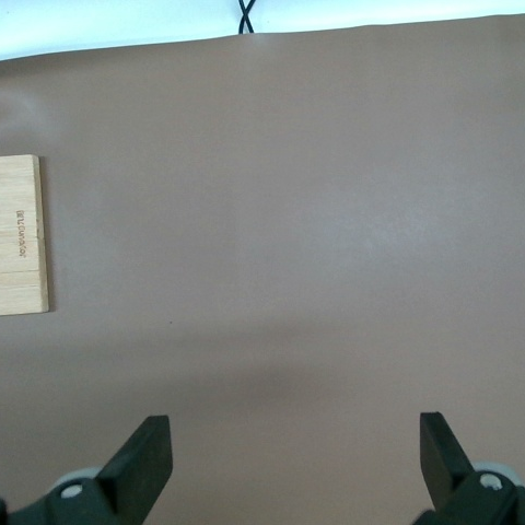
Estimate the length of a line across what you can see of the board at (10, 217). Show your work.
Physical size ≈ 23.6 cm
Edges: (10, 156), (10, 314)
Size in the image = 314 - 156 = 158 px
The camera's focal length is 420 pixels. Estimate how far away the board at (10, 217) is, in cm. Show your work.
Distance from the camera = focal length * physical size / size in the image = 420 * 23.6 / 158 = 62.7 cm
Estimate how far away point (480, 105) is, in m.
0.639
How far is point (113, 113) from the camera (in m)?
0.642
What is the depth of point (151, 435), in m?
0.135
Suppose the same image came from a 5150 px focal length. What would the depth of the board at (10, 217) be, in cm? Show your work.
Distance from the camera = focal length * physical size / size in the image = 5150 * 23.6 / 158 = 769.2 cm
